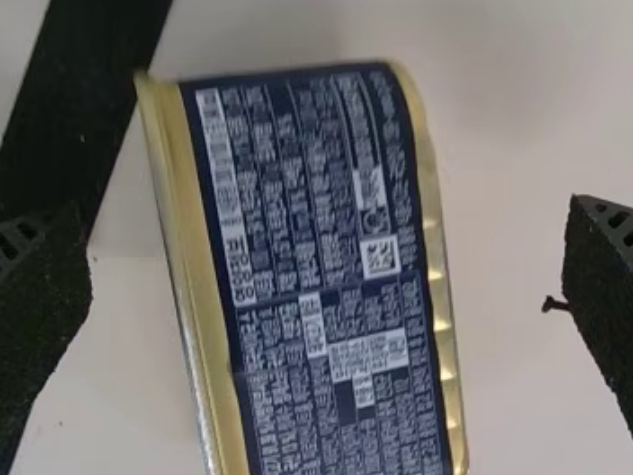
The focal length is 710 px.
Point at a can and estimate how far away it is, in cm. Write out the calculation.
Position in the image: (294, 175)
Edge pixels: (180, 329), (449, 280)
Span in the image = sqrt((449 - 180)^2 + (329 - 280)^2) = 273 px
Real span: about 4.8 cm
Depth = focal length * real span / span in the image = 710 * 4.8 / 273 = 12.5 cm
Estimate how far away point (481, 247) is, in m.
0.186
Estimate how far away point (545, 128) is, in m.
0.186
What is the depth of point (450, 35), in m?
0.177
